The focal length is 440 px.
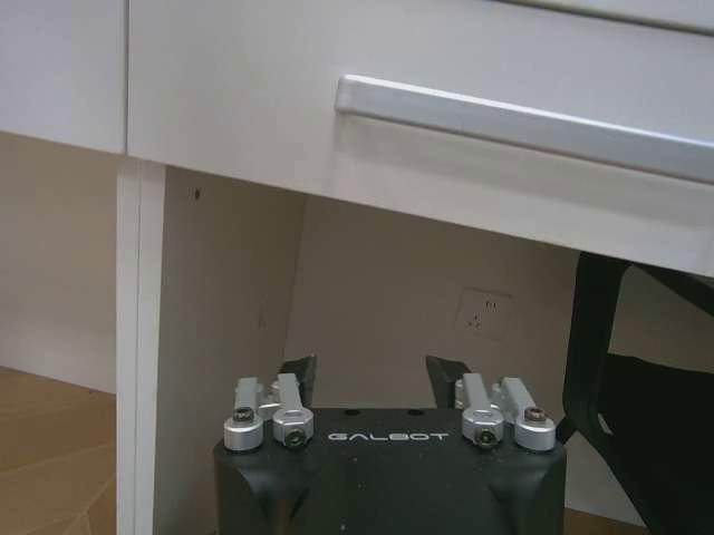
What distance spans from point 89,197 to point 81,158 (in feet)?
0.23

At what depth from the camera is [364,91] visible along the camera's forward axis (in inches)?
9.20

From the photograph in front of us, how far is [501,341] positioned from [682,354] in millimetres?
302

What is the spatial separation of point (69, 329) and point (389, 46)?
0.91 meters

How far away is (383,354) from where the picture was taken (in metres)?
0.80

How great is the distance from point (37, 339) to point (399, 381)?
757mm

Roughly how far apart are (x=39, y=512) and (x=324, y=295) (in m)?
0.56

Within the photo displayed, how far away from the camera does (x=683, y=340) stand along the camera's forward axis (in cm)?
73.3

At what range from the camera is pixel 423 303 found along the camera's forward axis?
770mm

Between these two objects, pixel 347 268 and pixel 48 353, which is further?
pixel 48 353

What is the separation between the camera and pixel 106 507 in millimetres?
692

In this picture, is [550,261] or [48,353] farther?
[48,353]

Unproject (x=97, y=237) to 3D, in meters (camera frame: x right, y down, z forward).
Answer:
(-0.477, -0.062, 0.811)

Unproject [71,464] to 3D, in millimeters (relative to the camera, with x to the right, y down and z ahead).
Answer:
(-491, 339, 756)

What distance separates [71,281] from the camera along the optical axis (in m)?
0.85

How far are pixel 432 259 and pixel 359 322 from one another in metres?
0.17

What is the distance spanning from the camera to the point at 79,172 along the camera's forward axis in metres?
0.78

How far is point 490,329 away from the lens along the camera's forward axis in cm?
76.9

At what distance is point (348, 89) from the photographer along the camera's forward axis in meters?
0.23

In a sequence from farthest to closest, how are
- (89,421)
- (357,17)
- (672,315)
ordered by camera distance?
1. (89,421)
2. (672,315)
3. (357,17)

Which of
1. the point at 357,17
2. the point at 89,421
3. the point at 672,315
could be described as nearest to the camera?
the point at 357,17

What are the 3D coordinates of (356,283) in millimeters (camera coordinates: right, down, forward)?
(7, 22, 772)

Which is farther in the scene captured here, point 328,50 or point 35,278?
point 35,278
